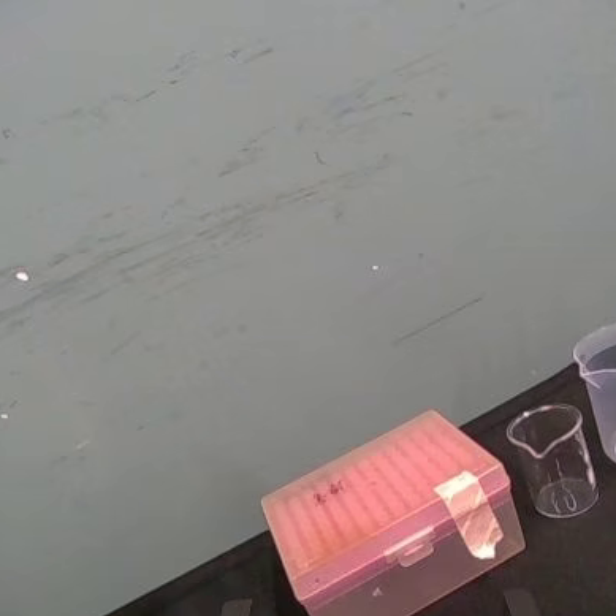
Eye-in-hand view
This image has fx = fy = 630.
Set the gripper width for the pink box: how wide is it? No need to be exact. -> About 5 inches
